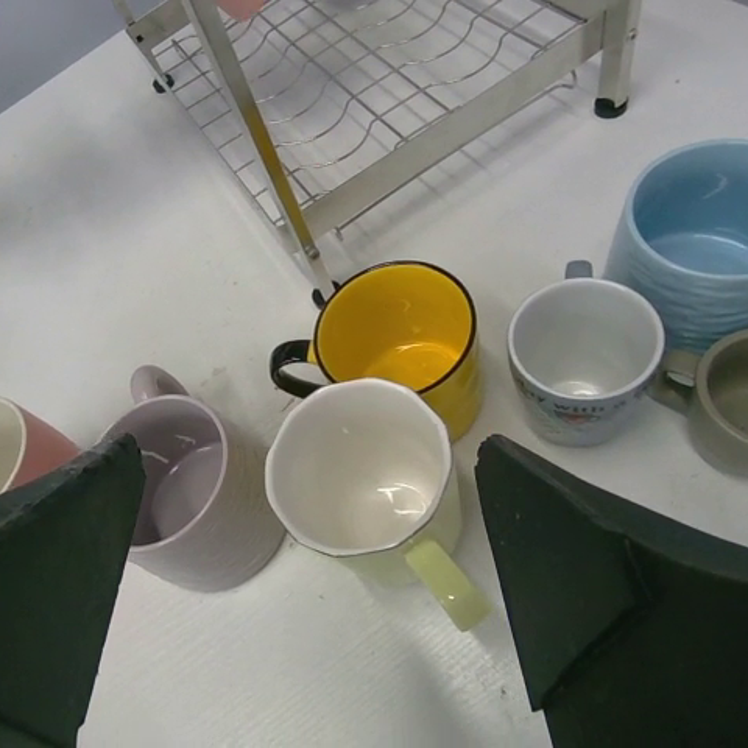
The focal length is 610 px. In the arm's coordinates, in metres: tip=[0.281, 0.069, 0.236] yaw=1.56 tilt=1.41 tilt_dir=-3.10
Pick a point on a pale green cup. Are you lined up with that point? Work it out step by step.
Pale green cup: at (363, 468)
Spot straight below the gripper: (398, 559)
Error right in the image ≈ -0.027 m
Error up in the image ≈ 0.066 m
Image right, in the arm's axes = (cos(yaw), sin(yaw)) = (cos(1.56), sin(1.56)) = (0.011, 1.000)
Image up, in the arm's axes = (-sin(yaw), cos(yaw)) = (-1.000, 0.011)
Move = error right · image right + error up · image up = -0.027 · (0.011, 1.000) + 0.066 · (-1.000, 0.011) = (-0.066, -0.026) m
Goal = tip + move = (0.281, 0.069) + (-0.066, -0.026) = (0.215, 0.043) m
Length of the move = √((-0.066)² + (-0.026)²) = 0.071 m
Lined up (within 0.02 m)? 0.071 ≥ 0.02, so no
